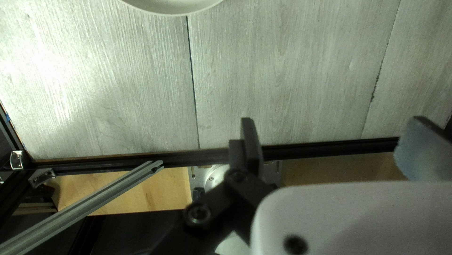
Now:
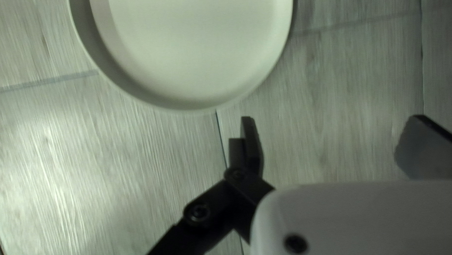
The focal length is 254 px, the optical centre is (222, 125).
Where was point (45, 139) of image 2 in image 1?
[27, 15]
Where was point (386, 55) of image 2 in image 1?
out of view
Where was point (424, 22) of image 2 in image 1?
out of view
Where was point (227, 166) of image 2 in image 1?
[192, 70]
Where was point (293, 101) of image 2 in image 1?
[262, 19]
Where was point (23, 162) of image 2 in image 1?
[9, 33]
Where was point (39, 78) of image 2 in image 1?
out of view
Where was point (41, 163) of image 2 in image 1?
[25, 36]
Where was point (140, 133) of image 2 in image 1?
[115, 24]
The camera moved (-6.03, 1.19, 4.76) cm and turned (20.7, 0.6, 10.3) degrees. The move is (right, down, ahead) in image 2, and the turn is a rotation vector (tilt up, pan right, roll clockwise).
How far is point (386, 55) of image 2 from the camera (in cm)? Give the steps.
In image 1: out of view, so can't triangulate
Depth ≈ 35.7 cm
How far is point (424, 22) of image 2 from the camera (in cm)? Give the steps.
In image 1: out of view, so can't triangulate
Depth ≈ 35.6 cm
